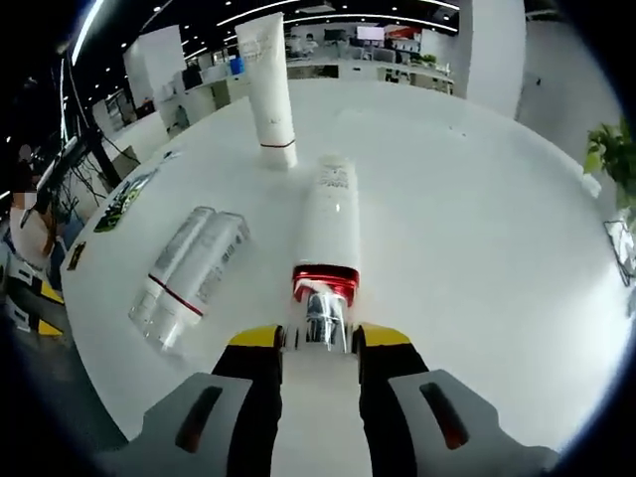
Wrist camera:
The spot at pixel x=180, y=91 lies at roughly 241.3 centimetres from the camera.
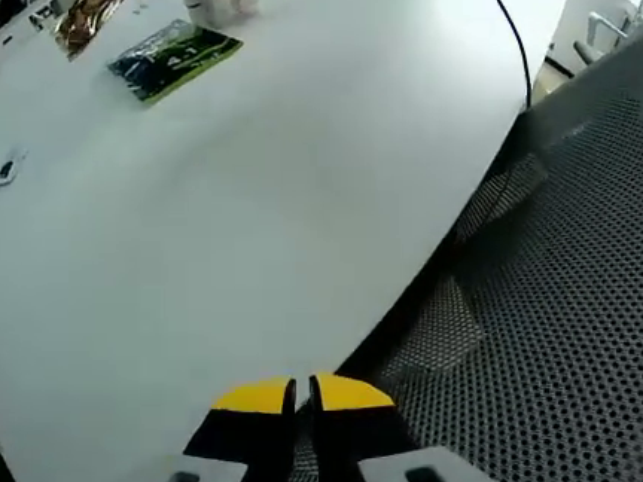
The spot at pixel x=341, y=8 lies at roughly 30.2 centimetres from the camera.
